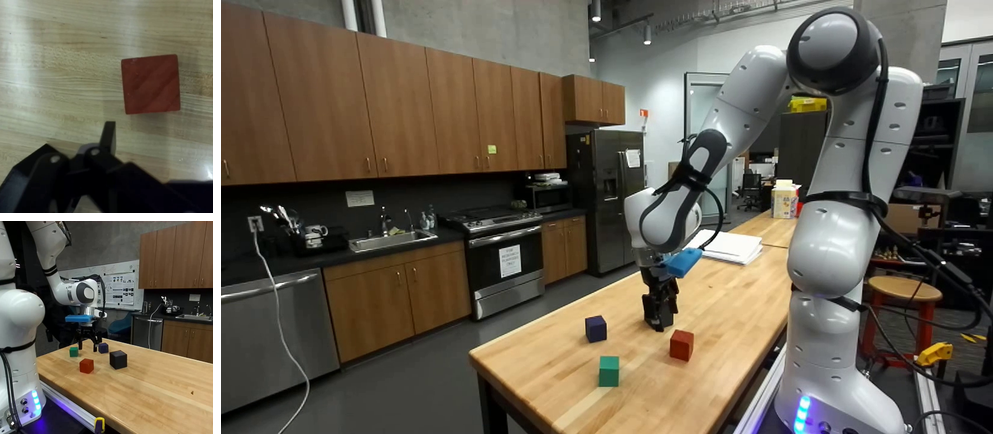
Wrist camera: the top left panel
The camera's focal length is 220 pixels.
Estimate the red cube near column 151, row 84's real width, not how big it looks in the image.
~1.9 inches
